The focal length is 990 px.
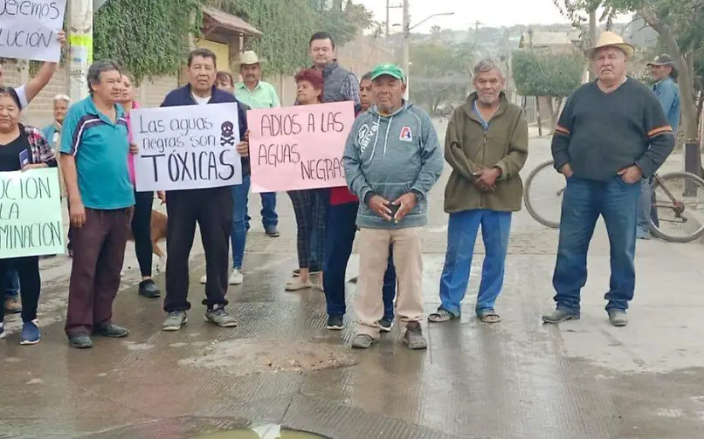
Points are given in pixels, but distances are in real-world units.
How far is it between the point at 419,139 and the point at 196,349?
6.66ft

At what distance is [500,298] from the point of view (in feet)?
27.2

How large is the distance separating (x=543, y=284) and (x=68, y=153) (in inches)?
177

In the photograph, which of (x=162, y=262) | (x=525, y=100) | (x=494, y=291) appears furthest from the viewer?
(x=525, y=100)

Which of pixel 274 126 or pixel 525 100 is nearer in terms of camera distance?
pixel 274 126

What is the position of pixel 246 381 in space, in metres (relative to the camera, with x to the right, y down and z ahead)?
(-0.62, 0.96, 5.83)

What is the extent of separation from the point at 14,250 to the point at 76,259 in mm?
403

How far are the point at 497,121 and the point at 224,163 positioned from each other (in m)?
1.98

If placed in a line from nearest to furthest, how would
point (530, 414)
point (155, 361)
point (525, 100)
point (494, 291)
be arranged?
1. point (530, 414)
2. point (155, 361)
3. point (494, 291)
4. point (525, 100)

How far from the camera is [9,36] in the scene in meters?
7.70

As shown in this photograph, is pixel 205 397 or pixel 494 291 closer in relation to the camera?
pixel 205 397

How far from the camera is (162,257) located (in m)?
9.59

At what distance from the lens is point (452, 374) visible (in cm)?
600

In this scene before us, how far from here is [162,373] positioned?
5989 millimetres

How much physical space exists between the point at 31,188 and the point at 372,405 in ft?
9.24

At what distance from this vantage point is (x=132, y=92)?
722 centimetres

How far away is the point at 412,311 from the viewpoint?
6566 mm

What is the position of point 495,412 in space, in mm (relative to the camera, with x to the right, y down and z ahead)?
(762, 1024, 5286)

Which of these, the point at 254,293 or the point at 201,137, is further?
the point at 254,293

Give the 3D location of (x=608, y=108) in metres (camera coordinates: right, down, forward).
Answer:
(1.81, -0.78, 7.05)

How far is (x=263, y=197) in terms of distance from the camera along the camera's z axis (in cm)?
1227

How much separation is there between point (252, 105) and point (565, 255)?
3.89 meters

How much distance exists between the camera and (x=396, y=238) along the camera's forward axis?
6.47 m
